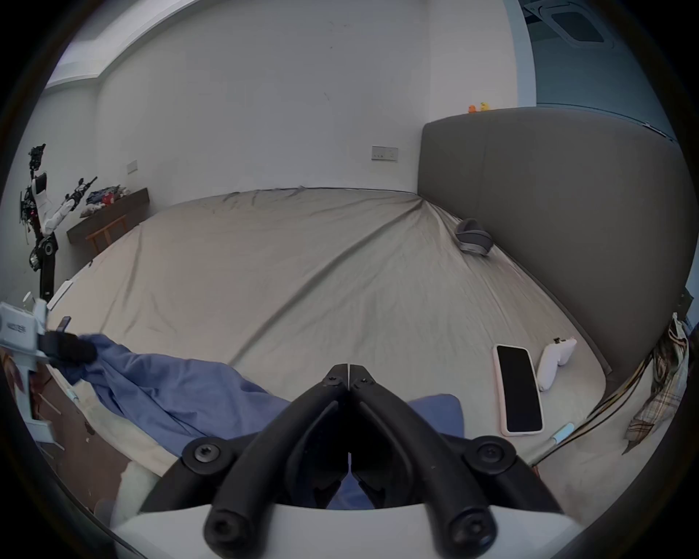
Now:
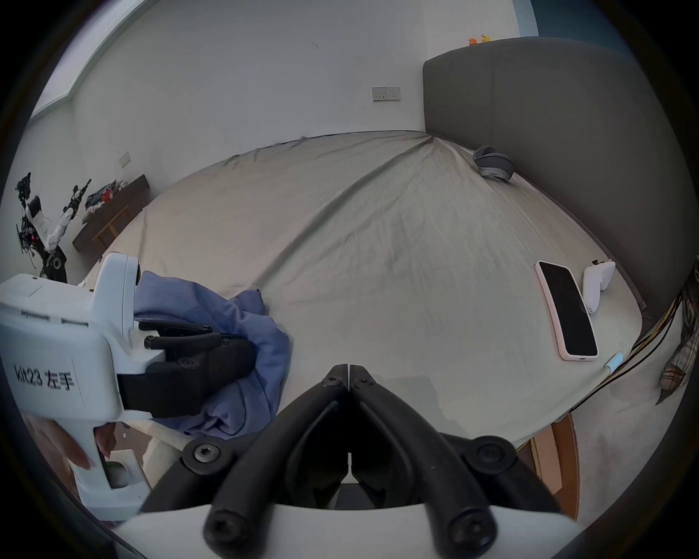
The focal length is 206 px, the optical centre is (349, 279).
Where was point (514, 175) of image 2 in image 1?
[493, 248]
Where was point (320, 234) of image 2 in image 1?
[301, 308]
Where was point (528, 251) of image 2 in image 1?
[488, 335]
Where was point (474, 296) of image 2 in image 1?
[426, 381]
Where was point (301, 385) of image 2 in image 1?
hidden
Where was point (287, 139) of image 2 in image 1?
[286, 185]
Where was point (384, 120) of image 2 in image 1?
[379, 179]
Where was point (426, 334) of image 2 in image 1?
hidden
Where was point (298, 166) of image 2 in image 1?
[291, 223]
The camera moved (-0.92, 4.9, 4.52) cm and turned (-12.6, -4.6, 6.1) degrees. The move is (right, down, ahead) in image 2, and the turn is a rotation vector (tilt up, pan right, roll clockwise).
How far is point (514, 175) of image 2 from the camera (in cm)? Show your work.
In image 1: (493, 248)
Lens distortion: too large to triangulate
Depth ≈ 46.5 cm
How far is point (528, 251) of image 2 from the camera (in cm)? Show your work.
In image 1: (488, 335)
Lens distortion: too large to triangulate
Depth ≈ 24.4 cm
